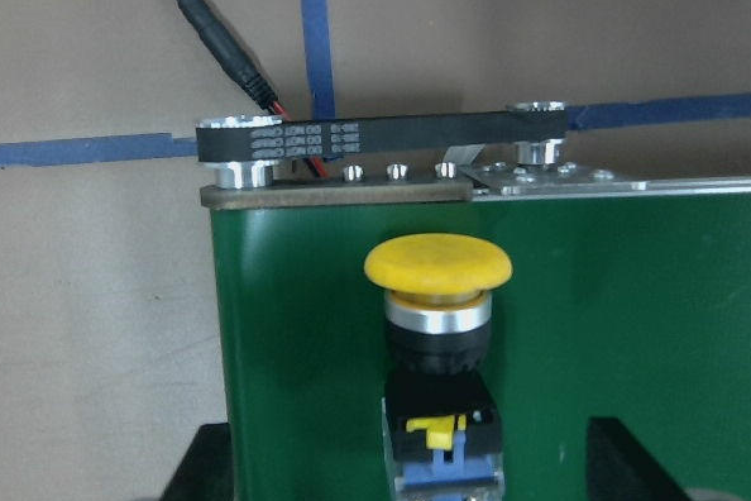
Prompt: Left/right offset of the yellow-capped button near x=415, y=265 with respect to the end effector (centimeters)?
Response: Right: 0.3 cm

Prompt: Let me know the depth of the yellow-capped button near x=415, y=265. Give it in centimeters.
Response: 16.3 cm

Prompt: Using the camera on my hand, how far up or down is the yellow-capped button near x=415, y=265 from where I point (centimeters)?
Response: Up: 4.5 cm

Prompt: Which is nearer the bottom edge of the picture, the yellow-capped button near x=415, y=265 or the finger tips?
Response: The finger tips

